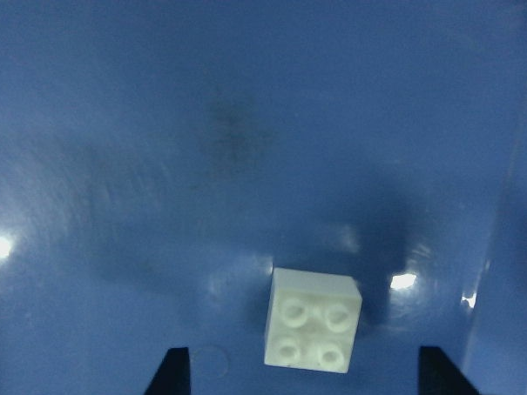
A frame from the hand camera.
depth at the block = 16.5 cm
side offset the block = right 0.4 cm
the block up/down from approach axis (gripper frame) = up 1.8 cm
